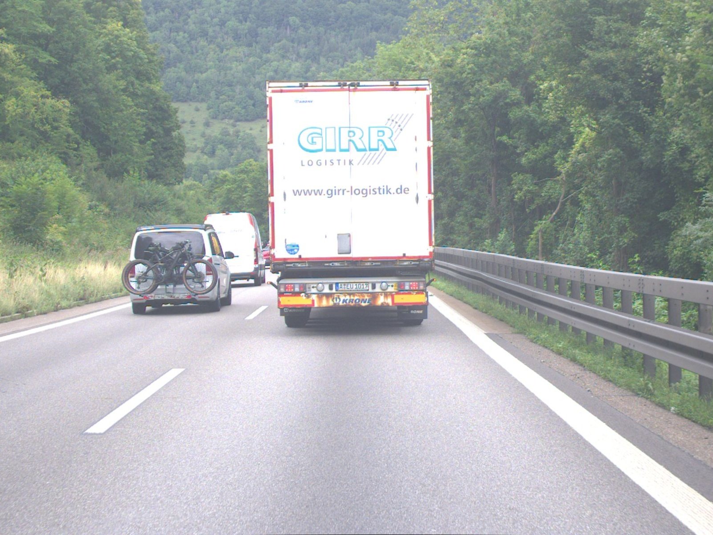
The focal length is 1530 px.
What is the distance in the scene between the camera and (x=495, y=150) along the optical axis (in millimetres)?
75857

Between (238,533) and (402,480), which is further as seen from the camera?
(402,480)

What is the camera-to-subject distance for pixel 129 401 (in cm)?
1435

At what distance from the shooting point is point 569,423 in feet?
41.6

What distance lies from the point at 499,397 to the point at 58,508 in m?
6.91

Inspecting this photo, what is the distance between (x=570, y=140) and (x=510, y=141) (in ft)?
32.5

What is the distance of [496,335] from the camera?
24051mm

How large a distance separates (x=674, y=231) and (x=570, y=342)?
2323cm

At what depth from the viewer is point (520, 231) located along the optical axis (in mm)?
59607

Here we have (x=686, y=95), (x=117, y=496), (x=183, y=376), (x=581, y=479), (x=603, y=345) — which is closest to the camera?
(x=117, y=496)

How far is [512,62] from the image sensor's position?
61871 mm

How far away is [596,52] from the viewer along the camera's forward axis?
43.0 metres

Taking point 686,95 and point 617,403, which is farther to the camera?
point 686,95

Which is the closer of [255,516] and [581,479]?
[255,516]

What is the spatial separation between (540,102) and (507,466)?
5271cm

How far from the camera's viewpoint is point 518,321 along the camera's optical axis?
88.5 feet

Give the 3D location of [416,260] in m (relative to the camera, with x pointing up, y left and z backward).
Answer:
(0.10, -0.90, -22.88)

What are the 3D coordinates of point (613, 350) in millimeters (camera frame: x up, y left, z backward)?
(-1012, -3145, -18676)

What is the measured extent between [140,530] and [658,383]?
25.5 ft

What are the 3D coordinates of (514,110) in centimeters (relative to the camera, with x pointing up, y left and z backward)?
(659, -668, -6460)

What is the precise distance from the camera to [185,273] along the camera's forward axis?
104ft

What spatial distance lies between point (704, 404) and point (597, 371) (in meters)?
4.69

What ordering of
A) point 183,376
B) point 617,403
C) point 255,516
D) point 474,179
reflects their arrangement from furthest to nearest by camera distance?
point 474,179 → point 183,376 → point 617,403 → point 255,516
